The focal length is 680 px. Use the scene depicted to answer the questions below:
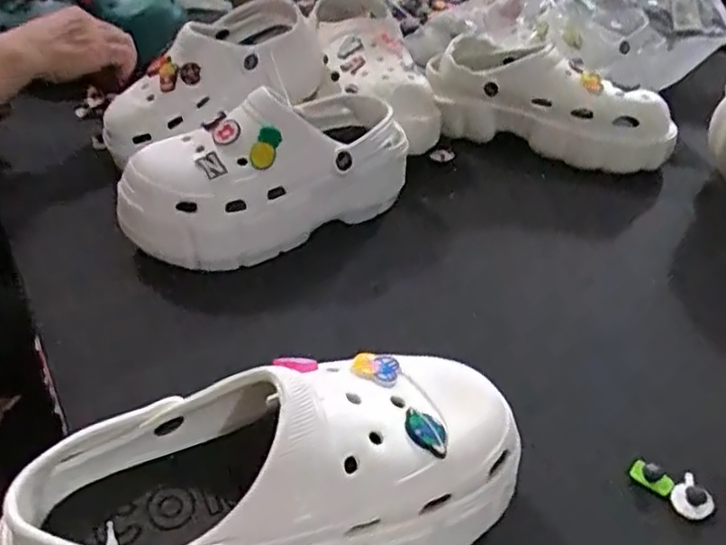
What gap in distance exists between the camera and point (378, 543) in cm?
31.4

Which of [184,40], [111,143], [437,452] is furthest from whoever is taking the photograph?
[111,143]

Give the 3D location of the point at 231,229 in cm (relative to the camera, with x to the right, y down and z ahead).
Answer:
(-10.3, -3.4, 52.7)

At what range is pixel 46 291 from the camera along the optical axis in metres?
0.527

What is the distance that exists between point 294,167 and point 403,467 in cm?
28.0

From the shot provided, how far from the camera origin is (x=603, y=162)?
0.671 meters

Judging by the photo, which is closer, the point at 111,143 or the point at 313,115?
the point at 313,115

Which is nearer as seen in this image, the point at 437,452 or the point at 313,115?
the point at 437,452

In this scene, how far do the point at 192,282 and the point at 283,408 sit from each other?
0.921 ft

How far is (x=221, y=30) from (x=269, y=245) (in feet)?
0.807

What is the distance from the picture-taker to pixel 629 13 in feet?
2.575

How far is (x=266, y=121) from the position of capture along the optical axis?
0.509 m

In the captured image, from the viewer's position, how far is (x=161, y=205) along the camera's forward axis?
0.524 metres

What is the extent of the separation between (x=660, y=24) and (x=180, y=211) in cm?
60.1

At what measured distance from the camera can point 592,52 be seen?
0.760 meters

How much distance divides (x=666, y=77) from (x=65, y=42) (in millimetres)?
644

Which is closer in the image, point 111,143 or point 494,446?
point 494,446

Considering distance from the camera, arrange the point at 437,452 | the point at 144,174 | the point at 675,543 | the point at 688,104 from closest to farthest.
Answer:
the point at 437,452 → the point at 675,543 → the point at 144,174 → the point at 688,104

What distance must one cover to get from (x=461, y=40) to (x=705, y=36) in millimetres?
298

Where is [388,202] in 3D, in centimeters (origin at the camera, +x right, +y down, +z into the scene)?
(2.3, -6.2, 60.2)

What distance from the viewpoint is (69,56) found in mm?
691

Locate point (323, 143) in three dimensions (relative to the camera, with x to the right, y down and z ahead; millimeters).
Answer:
(-30, -100, 524)

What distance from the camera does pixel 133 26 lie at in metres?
0.880
